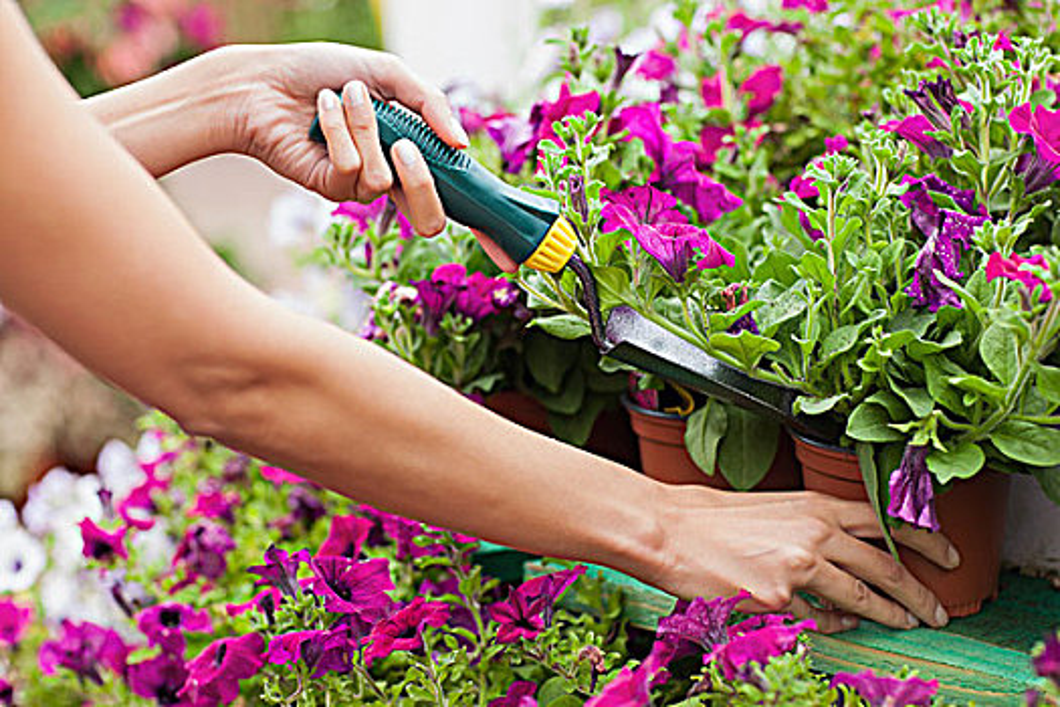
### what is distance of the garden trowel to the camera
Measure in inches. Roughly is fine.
36

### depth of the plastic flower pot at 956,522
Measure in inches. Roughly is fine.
36

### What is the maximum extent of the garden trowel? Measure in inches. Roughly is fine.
13

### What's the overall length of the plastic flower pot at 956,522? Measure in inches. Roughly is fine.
5

